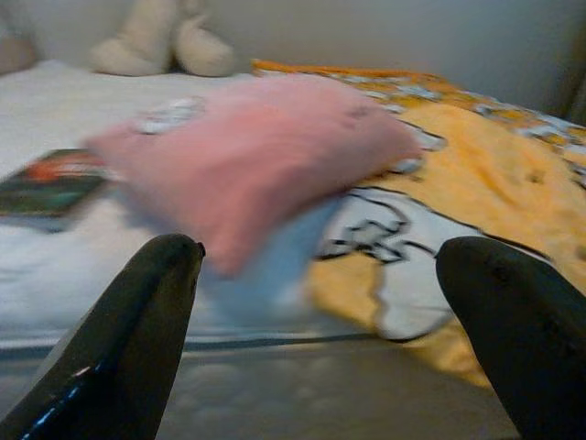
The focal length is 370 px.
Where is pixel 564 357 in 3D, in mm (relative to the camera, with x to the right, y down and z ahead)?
(46, 24, 62)

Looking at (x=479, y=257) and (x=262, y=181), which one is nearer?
(x=479, y=257)

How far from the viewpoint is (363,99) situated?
0.474 m

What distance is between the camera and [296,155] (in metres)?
0.356

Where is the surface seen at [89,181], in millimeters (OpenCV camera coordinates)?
(-257, -45, 464)

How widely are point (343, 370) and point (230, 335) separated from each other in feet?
0.446

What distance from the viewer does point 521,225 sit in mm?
445

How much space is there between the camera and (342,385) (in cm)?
42.4

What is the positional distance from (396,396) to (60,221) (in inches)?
17.12

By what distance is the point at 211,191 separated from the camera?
31.9cm

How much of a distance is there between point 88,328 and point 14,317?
0.364 m

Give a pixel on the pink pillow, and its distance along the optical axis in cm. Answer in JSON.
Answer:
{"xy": [256, 157], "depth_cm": 33.7}

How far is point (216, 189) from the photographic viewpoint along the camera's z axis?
32.0 cm

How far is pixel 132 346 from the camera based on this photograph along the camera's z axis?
0.200ft

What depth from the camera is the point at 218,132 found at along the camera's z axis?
0.355 metres

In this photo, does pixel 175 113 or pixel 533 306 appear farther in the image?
pixel 175 113

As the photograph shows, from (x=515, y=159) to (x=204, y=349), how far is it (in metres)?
0.504

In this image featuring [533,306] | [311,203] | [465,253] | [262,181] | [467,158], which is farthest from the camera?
[467,158]
